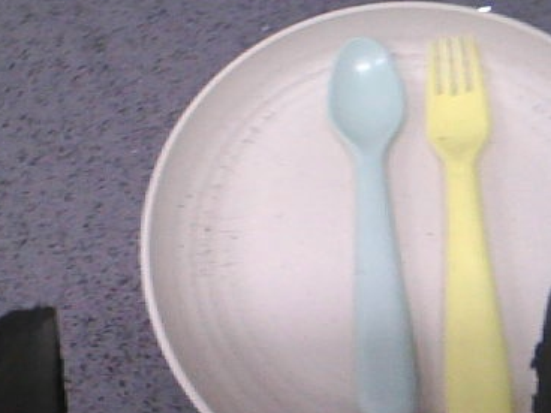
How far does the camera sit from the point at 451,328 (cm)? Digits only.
26.8
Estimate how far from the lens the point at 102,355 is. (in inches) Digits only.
11.5
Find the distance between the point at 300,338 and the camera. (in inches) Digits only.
11.2
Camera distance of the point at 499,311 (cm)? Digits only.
27.3
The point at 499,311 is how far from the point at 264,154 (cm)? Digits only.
11.6
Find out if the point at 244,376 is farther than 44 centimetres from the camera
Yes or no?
no
